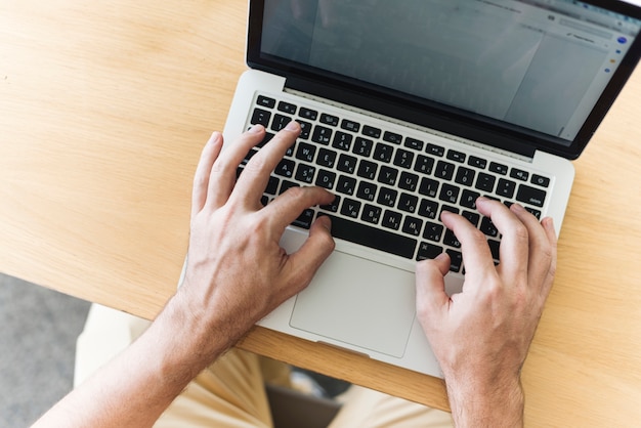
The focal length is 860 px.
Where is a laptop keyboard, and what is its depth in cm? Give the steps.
Position in the image: (388, 181)
Opposite edges: (259, 144), (539, 215)
Size in the image = sqrt((539 - 259)^2 + (215 - 144)^2) = 289 px
Real size ≈ 26.1 cm
Depth = focal length * real size / size in the image = 860 * 26.1 / 289 = 77.7 cm
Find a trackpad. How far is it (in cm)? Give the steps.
Position in the image: (358, 304)
Opposite edges: (299, 294), (414, 313)
Size in the image = sqrt((414 - 299)^2 + (313 - 294)^2) = 117 px
Real size ≈ 10.4 cm
Depth = focal length * real size / size in the image = 860 * 10.4 / 117 = 76.4 cm
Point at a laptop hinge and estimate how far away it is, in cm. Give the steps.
Position in the image: (410, 116)
Opposite edges: (287, 81), (535, 151)
Size in the image = sqrt((535 - 287)^2 + (151 - 81)^2) = 258 px
Real size ≈ 23.6 cm
Depth = focal length * real size / size in the image = 860 * 23.6 / 258 = 78.7 cm
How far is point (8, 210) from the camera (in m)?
0.790
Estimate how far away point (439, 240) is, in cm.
77.2
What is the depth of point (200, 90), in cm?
81.4
